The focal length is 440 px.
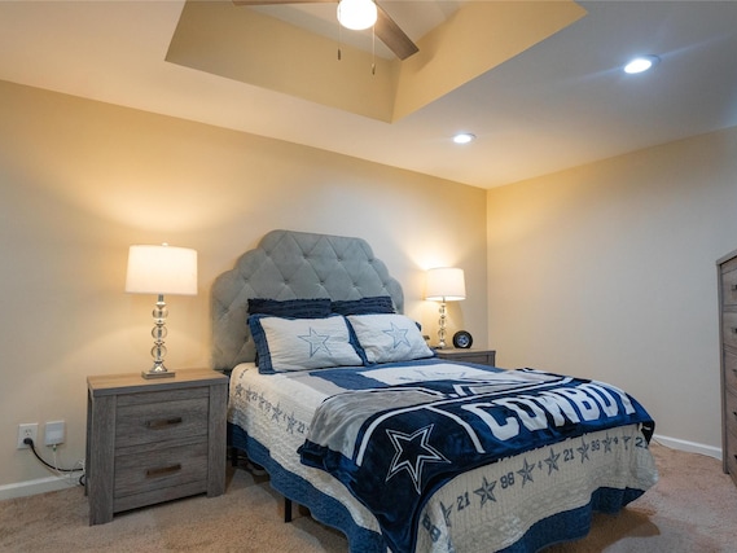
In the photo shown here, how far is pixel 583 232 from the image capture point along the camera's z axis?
12.3ft

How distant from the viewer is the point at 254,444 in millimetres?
2364

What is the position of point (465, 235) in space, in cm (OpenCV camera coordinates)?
(99, -42, 444)

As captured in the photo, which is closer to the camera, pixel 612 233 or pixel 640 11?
pixel 640 11

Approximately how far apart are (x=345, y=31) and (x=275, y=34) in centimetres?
43

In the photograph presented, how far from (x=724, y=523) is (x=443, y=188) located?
3.19 metres

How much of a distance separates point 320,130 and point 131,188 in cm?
130

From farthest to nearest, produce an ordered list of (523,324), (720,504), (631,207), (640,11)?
1. (523,324)
2. (631,207)
3. (720,504)
4. (640,11)

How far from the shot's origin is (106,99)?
2.67 metres

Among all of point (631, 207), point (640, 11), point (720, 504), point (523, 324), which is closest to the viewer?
point (640, 11)

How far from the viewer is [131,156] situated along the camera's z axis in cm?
277

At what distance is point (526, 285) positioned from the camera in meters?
4.19

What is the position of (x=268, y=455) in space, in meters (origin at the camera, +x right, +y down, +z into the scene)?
(-0.50, 0.89, 2.19)

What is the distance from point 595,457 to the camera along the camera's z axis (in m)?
1.90

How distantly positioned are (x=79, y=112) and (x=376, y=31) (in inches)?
73.5

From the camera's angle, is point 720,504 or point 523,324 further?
point 523,324

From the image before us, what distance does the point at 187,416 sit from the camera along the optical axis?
2.35 meters

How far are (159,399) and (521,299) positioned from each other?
3254 mm

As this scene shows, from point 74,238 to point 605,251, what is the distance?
3.82m

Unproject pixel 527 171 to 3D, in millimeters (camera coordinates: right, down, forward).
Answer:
(1473, -968, 3998)

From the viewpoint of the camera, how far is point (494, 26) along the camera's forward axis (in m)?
2.26

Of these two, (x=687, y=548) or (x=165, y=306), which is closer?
(x=687, y=548)

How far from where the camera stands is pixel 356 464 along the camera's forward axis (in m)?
1.42
